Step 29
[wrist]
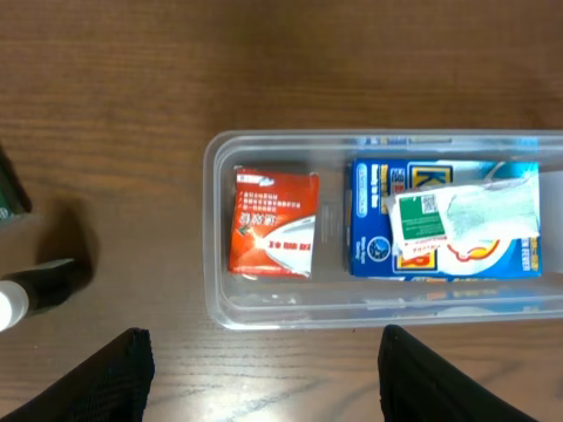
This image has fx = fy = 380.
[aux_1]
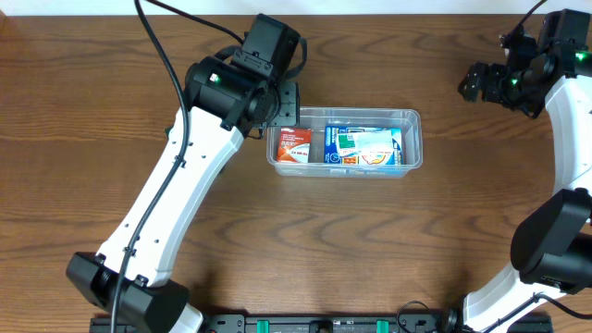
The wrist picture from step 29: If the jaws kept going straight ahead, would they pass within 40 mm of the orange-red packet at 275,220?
Nope.
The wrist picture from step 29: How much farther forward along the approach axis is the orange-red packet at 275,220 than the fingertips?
205 mm.
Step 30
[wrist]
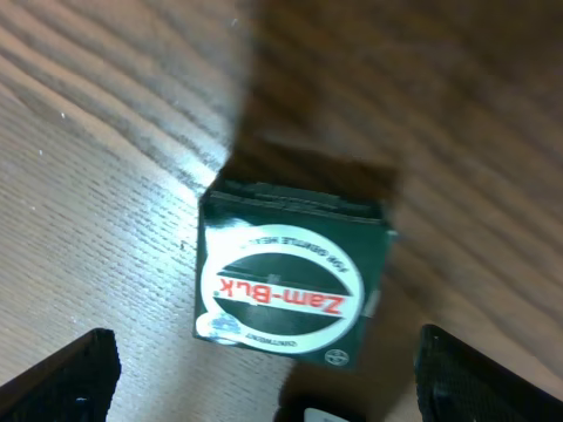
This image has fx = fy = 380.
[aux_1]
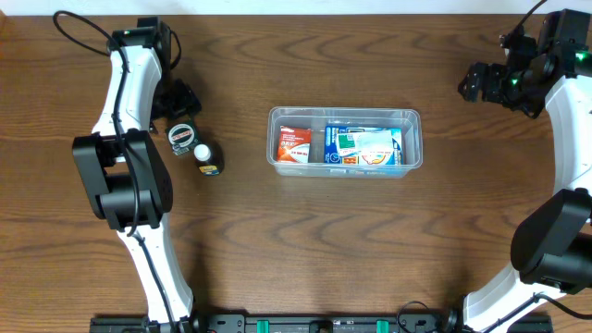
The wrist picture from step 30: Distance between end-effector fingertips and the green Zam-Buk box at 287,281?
37 mm.
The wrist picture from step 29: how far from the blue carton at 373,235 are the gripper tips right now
253 mm.
